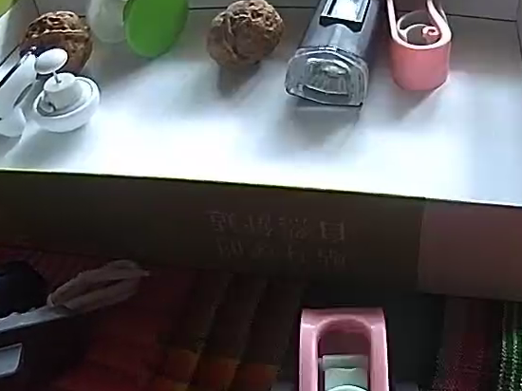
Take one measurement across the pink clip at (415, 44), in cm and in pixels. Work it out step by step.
Actual size ≈ 2.1 cm
Edges: (389, 44), (450, 44)
Size in the image = 450 − 389 = 61 px
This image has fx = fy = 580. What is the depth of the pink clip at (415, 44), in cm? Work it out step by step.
Depth = focal length × actual size / size in the image = 580 × 2.1 / 61 = 20.0 cm
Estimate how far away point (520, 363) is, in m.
0.133
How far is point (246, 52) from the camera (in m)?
0.201
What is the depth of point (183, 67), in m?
0.218
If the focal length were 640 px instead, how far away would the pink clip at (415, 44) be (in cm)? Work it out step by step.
Depth = focal length × actual size / size in the image = 640 × 2.1 / 61 = 22.0 cm
